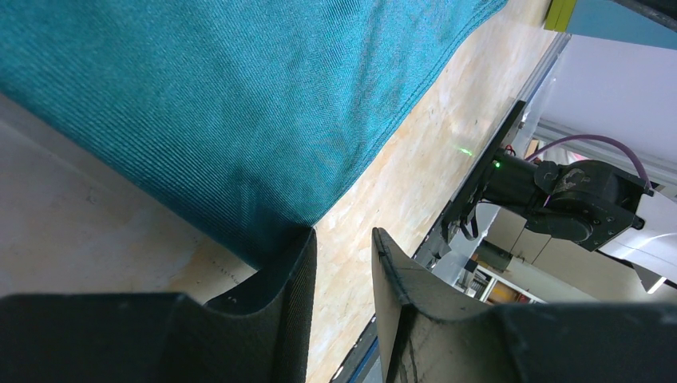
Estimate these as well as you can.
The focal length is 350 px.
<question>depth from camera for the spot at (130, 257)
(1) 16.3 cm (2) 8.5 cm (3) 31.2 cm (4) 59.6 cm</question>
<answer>2</answer>
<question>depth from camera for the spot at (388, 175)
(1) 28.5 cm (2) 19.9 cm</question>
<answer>2</answer>
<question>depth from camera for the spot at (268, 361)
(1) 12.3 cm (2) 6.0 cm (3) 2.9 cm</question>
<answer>2</answer>
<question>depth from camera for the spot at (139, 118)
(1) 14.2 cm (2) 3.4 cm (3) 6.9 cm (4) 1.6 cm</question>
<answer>3</answer>
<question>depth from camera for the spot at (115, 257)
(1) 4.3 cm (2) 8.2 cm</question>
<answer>2</answer>
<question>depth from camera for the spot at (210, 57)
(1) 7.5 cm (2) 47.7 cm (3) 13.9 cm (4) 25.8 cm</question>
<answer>1</answer>
